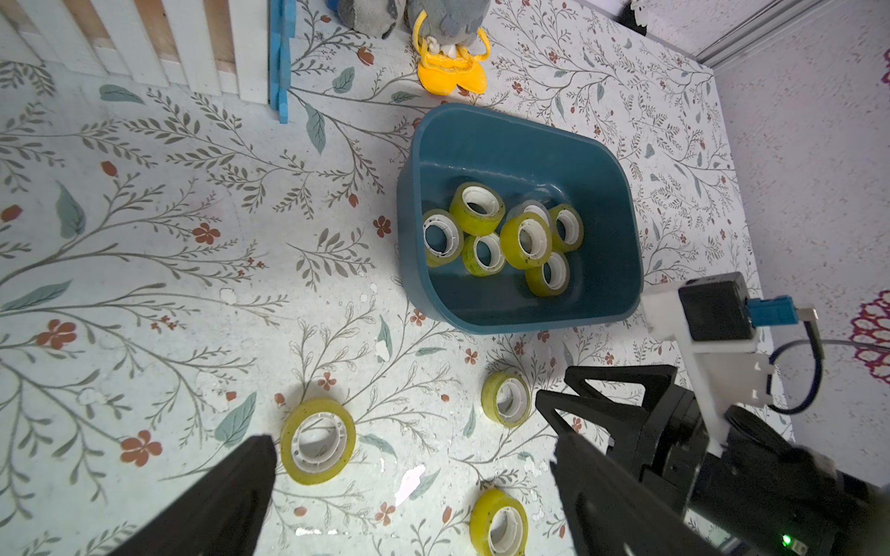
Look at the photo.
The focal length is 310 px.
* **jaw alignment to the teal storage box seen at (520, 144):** Right by 9 cm, then up by 6 cm.
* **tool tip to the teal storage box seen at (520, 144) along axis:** 26 cm.
